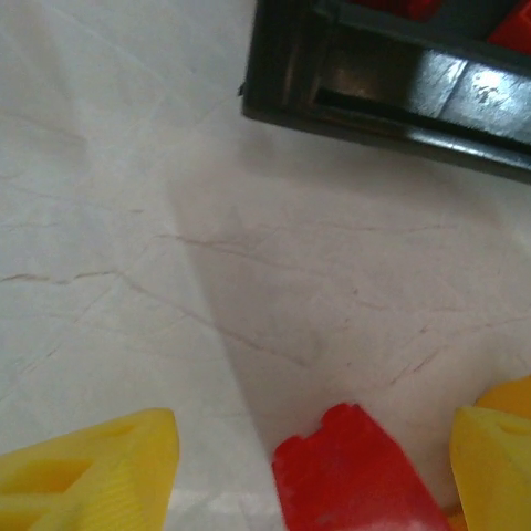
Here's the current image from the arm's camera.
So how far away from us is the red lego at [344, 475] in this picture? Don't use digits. Four inches
